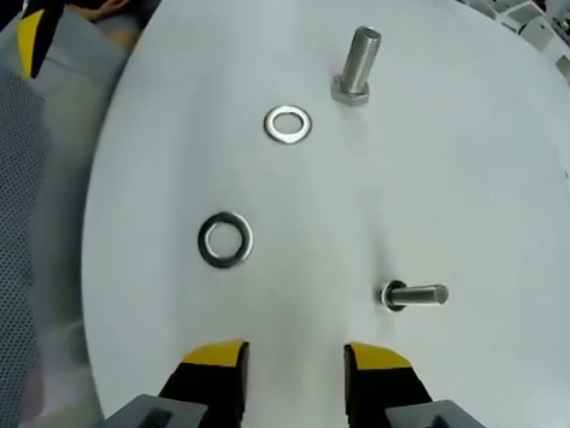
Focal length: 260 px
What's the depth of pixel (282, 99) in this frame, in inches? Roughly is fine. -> About 8 in.
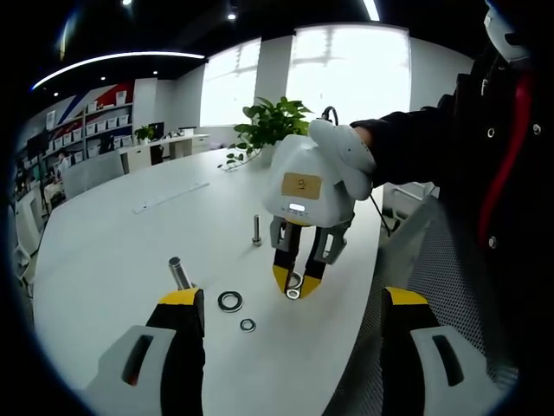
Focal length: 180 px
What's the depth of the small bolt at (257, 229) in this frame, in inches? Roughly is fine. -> About 13 in.
